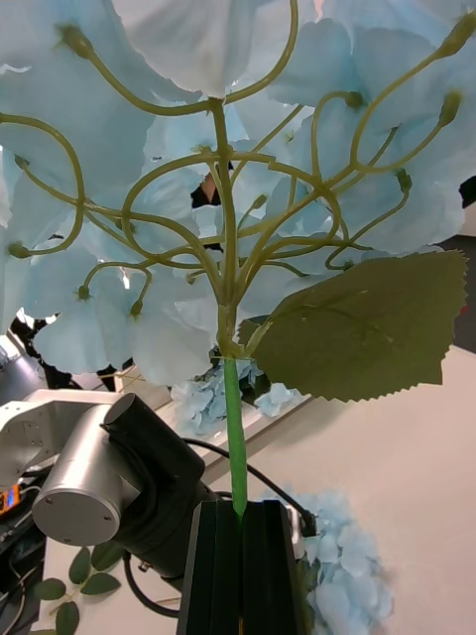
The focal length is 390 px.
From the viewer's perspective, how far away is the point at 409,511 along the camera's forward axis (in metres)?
0.43

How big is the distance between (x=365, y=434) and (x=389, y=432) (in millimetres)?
32

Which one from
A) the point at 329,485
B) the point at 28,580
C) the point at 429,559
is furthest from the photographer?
the point at 28,580

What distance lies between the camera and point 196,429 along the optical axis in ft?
2.23

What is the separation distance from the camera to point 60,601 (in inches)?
20.75

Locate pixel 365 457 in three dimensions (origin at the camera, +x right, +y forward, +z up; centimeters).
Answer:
(17.5, 51.4, -18.4)

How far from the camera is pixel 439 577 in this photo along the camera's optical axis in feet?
1.21

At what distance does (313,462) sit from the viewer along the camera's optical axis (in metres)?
0.54

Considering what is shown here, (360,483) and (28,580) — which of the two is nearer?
(360,483)

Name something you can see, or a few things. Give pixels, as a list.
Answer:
- pale sky-blue artificial hydrangea (227, 179)

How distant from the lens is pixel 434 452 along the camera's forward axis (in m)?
0.48

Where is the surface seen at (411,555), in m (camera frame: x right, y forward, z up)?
(0.182, 0.395, -0.242)

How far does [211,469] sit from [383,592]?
11.92 inches

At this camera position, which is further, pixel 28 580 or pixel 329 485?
pixel 28 580

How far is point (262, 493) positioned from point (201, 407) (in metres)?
0.18

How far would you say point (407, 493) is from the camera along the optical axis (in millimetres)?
449

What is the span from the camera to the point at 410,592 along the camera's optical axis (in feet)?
1.21

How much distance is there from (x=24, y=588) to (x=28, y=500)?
0.34 m
